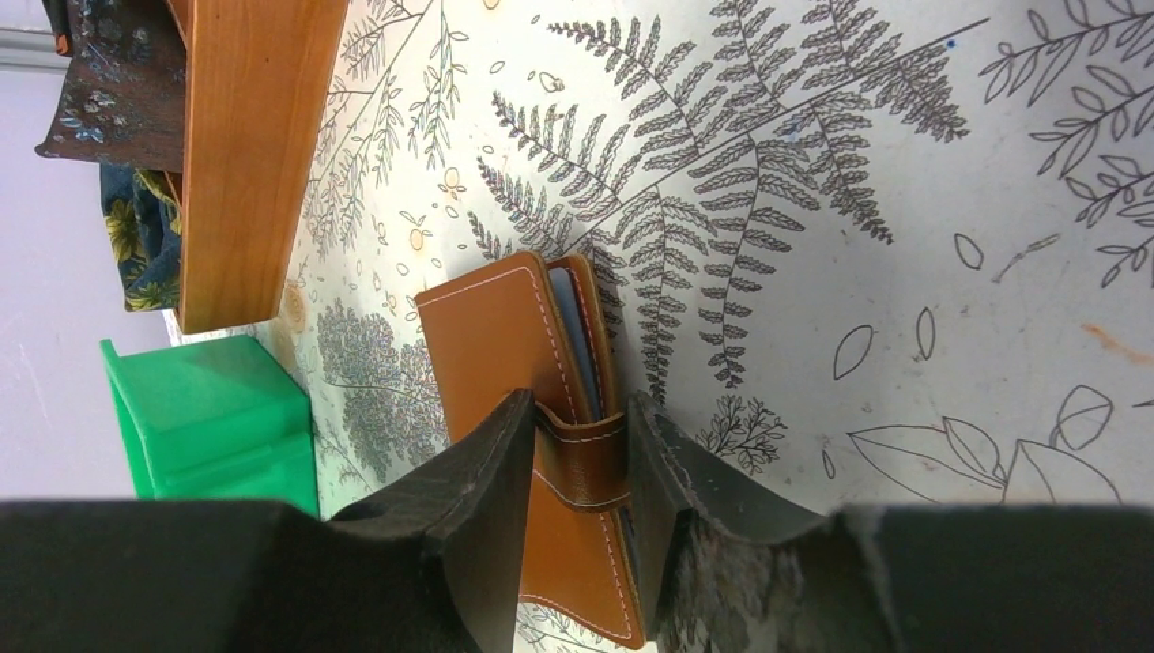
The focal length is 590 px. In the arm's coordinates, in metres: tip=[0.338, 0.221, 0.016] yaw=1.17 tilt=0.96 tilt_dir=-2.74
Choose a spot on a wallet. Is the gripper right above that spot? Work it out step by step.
Wallet: pixel (510, 320)
Where the gripper would land: (579, 405)
Offset right in the picture ≈ -0.019 m
Offset up in the picture ≈ 0.019 m
Picture right, in the arm's axes = (cos(yaw), sin(yaw)) = (cos(1.17), sin(1.17)) = (0.390, 0.921)
Picture up, in the arm's axes = (-sin(yaw), cos(yaw)) = (-0.921, 0.390)
Move = offset right × picture right + offset up × picture up = -0.019 × (0.390, 0.921) + 0.019 × (-0.921, 0.390) = (-0.025, -0.010) m
Target = tip + move = (0.338, 0.221) + (-0.025, -0.010) = (0.313, 0.211) m
Length of the move = √((-0.025)² + (-0.010)²) = 0.027 m
Lined up (within 0.02 m)? 0.027 ≥ 0.02, so no
